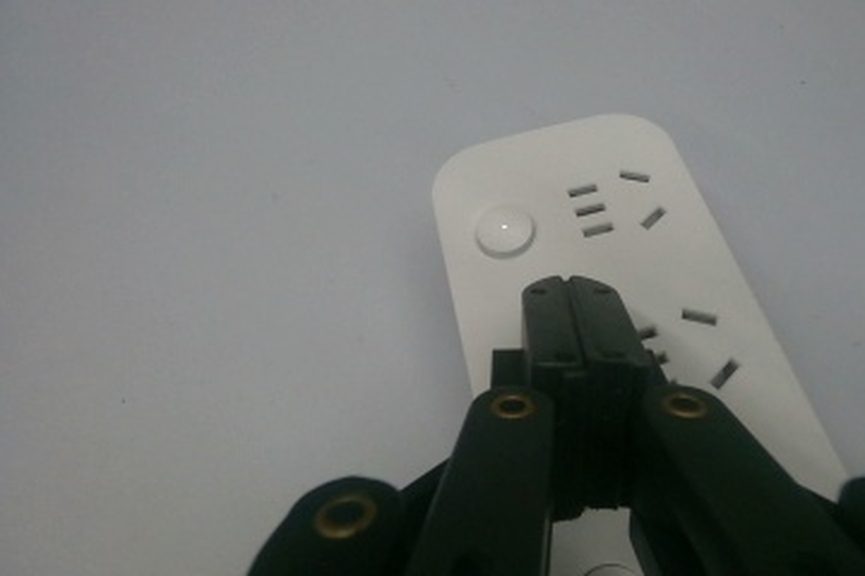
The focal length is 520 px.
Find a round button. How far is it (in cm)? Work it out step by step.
Pixel: (503, 231)
Endpoints: (476, 232), (534, 232)
Size in pixels = 534 - 476 = 58 px
True size ~ 1.4 cm
Depth = focal length * true size / size in pixels = 520 * 1.4 / 58 = 12.6 cm
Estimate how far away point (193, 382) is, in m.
0.15
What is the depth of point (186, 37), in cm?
23.2
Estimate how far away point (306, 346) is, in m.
0.15
